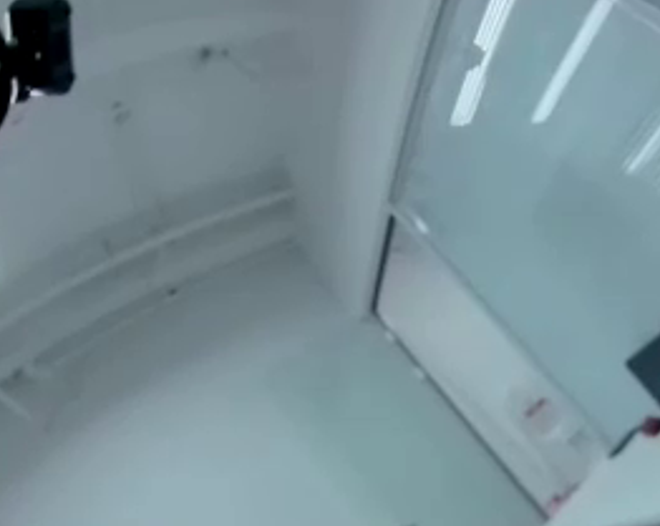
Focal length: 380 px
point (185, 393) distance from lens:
2.63 m
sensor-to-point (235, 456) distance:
2.23 m
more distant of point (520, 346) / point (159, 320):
point (159, 320)
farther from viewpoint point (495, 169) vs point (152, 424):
point (152, 424)
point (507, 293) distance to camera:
1.50 m
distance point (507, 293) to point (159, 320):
2.66 m
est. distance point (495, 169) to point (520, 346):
0.77 m
